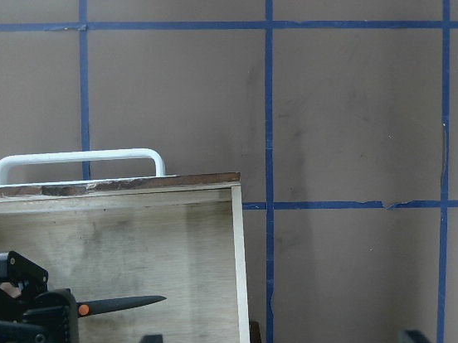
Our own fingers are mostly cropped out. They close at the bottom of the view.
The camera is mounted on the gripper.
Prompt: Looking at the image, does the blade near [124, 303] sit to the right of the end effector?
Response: No

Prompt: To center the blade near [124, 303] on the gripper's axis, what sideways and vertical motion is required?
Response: Left: 14.0 cm / down: 6.9 cm

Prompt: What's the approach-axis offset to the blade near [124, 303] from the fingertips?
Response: 21.7 cm

